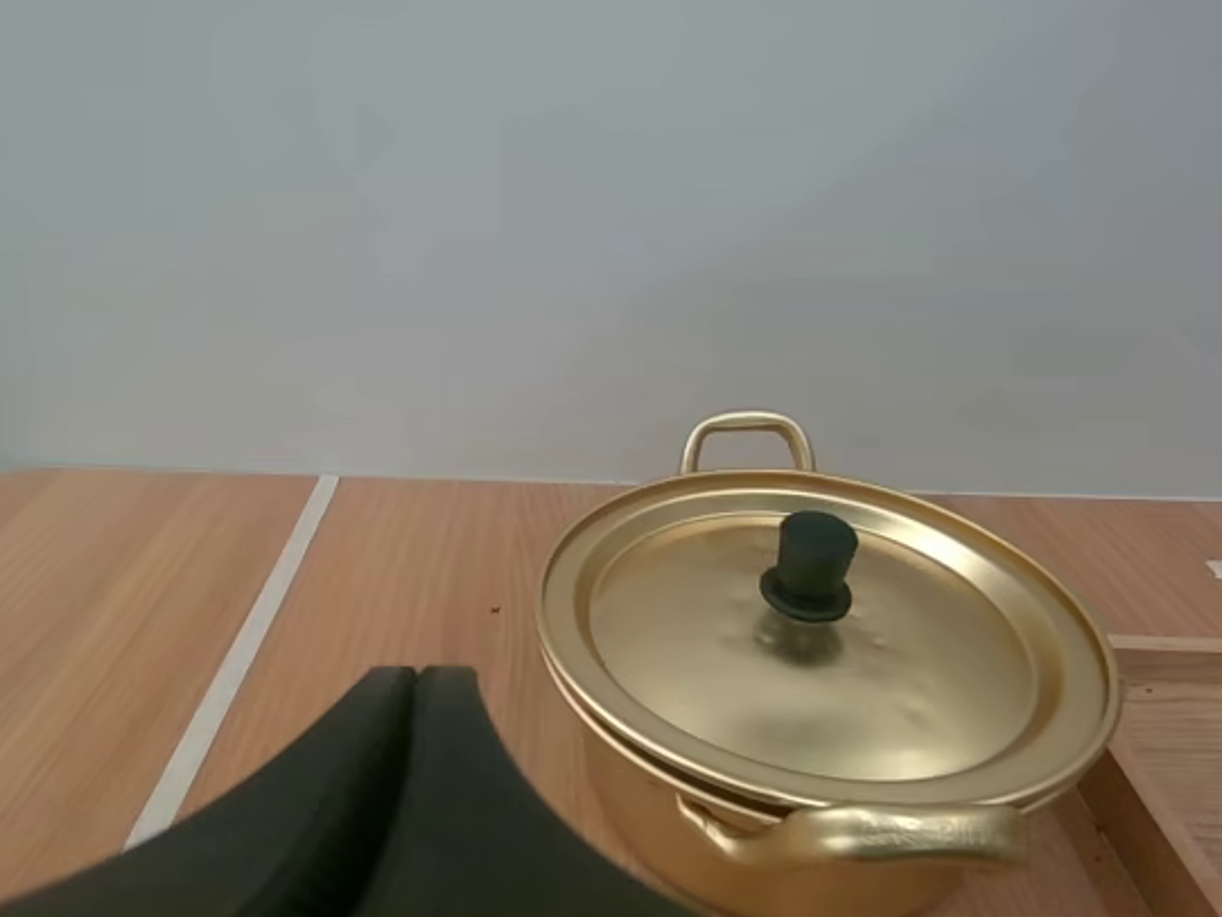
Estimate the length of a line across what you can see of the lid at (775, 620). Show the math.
True span ≈ 16.8 cm
Opposite edges: (590, 515), (1064, 783)
Span in the image = √((1064 − 590)² + (783 − 515)²) = 545 px
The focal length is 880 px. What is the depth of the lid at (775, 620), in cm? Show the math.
Depth = focal length × true span / span in the image = 880 × 16.8 / 545 = 27.1 cm
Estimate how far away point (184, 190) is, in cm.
42.5
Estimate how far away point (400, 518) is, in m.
0.466
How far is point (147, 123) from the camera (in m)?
0.409
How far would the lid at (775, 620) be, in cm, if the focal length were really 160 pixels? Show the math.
Depth = focal length × true span / span in the image = 160 × 16.8 / 545 = 4.9 cm
